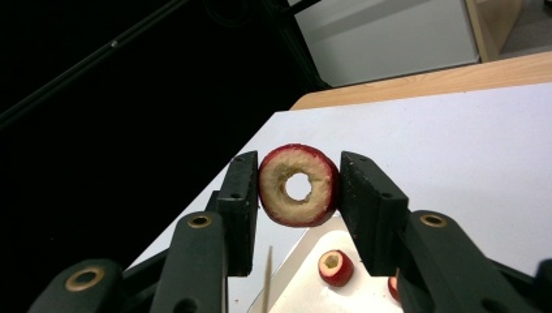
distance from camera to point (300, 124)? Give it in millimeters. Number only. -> 560
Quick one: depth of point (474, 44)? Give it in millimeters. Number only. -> 1304
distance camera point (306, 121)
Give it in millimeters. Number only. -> 552
